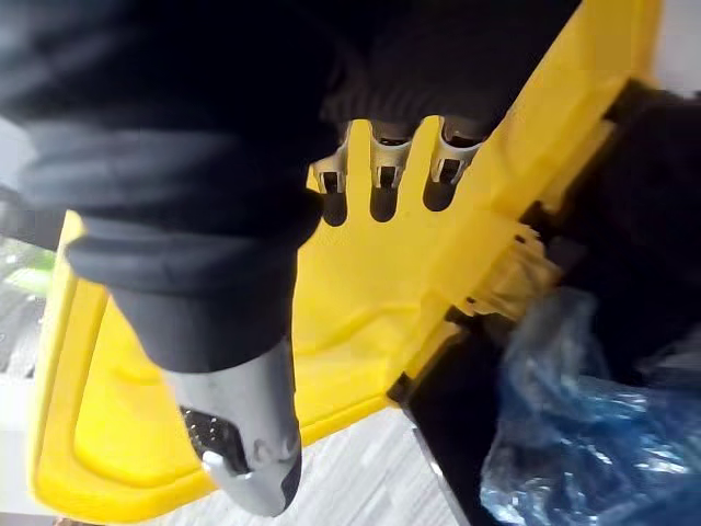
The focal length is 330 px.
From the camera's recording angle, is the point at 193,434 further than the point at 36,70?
Yes

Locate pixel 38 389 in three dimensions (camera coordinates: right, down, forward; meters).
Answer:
(-0.114, 0.044, 0.123)

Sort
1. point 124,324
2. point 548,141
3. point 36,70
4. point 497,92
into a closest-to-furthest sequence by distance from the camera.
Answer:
point 36,70, point 497,92, point 124,324, point 548,141

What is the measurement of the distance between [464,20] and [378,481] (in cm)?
94.6

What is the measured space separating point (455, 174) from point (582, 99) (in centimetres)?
13.3

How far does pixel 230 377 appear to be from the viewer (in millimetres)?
56

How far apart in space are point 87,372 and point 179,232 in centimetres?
12.3

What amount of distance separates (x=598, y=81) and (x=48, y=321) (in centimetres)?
28.3

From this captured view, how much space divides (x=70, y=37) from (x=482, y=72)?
0.169 ft

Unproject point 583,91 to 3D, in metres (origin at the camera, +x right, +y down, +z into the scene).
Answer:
(0.135, -0.101, 0.183)

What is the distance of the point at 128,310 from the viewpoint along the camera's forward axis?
0.053 m

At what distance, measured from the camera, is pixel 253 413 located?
60 mm

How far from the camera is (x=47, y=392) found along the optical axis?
4.54 inches

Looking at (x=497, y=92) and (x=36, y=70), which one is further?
(x=497, y=92)

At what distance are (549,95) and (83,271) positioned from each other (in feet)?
0.713

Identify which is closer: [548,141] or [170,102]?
[170,102]

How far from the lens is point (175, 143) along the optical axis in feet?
0.127

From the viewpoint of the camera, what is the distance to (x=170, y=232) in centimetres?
4.7

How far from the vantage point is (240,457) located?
63mm

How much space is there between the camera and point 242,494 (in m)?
0.069

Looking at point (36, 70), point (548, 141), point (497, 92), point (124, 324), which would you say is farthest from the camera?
point (548, 141)

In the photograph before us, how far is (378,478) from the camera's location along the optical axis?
0.815 m

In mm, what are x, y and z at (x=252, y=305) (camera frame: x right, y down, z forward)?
(-15, 5, 54)
